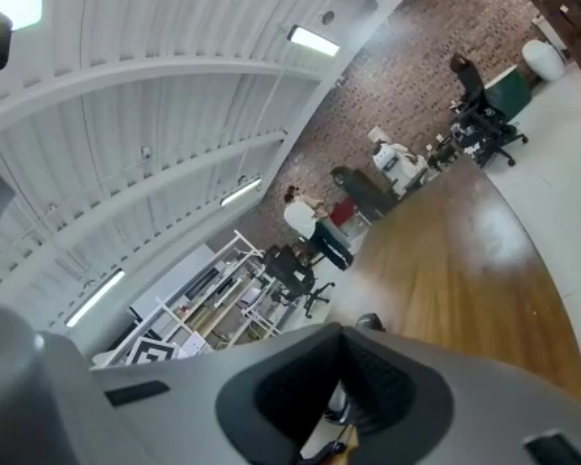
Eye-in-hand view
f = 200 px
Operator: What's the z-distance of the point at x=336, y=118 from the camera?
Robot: 121.8in
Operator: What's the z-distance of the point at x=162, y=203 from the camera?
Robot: 111.7in
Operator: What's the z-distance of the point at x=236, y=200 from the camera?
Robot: 186.4in
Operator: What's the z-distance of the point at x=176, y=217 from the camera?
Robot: 136.2in
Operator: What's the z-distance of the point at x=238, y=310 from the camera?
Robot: 132.3in
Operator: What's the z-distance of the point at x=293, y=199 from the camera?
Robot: 117.8in
